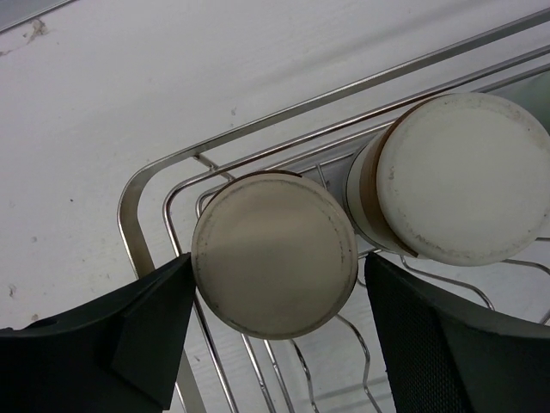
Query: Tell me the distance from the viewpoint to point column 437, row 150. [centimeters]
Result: 12.5 cm
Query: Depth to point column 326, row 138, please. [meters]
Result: 0.234 m
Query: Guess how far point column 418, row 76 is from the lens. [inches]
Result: 8.9 in
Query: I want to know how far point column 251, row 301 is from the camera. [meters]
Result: 0.130 m
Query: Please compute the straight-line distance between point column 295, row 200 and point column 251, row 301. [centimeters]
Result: 4.2 cm
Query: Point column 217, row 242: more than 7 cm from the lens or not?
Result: Yes
